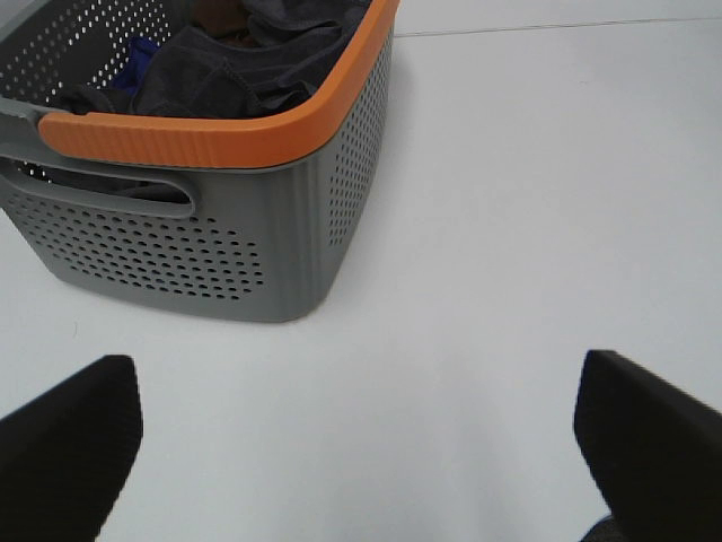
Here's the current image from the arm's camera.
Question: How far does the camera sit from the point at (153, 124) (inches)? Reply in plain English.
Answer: Its depth is about 10.5 in.

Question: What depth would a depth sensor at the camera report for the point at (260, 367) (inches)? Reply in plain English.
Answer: About 15.6 in.

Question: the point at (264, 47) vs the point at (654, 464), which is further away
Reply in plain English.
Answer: It's the point at (264, 47).

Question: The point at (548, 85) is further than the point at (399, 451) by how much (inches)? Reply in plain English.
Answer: 10.9 in.

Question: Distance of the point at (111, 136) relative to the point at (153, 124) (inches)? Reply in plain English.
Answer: Estimated: 0.9 in.

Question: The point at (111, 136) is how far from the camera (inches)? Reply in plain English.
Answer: The depth is 10.7 in.

